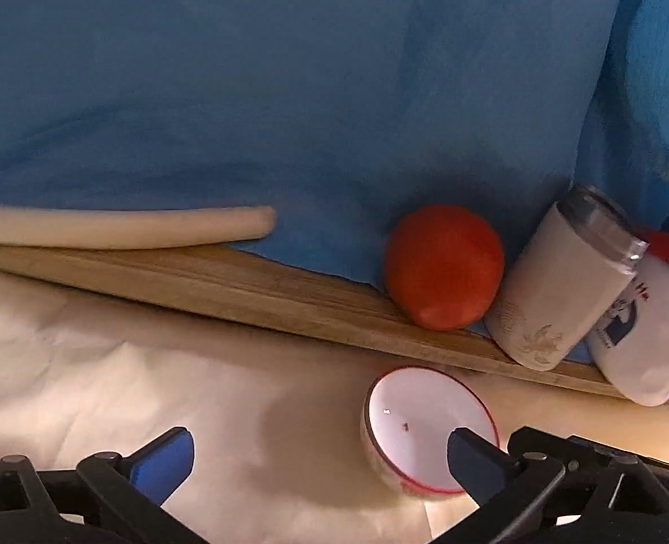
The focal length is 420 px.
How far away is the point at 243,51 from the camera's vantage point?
19.7cm

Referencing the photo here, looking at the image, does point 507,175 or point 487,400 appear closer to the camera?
point 507,175

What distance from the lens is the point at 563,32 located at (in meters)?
0.165

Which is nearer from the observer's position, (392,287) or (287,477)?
(287,477)

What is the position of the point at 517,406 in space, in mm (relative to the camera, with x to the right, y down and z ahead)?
(138, 97, 286)

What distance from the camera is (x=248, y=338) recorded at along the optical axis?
26.0cm

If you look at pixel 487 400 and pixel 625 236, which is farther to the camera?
pixel 487 400

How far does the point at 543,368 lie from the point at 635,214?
0.127m

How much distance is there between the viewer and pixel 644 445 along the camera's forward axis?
27.4 centimetres

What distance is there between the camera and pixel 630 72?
0.508 feet

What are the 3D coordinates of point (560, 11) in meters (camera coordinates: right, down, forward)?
(0.110, -0.133, 0.158)

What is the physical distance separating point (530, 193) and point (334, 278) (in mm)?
128

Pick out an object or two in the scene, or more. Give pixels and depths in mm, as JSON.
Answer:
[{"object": "low wooden board", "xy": [225, 286], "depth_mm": 218}, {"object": "round orange-red ball", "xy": [443, 266], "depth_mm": 220}, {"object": "pale cream stick", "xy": [89, 224], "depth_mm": 195}]

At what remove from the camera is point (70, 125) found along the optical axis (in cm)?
19.7

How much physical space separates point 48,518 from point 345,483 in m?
0.184

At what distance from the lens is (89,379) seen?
0.207 metres

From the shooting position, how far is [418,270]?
0.737 ft

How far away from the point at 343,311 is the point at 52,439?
0.566 feet
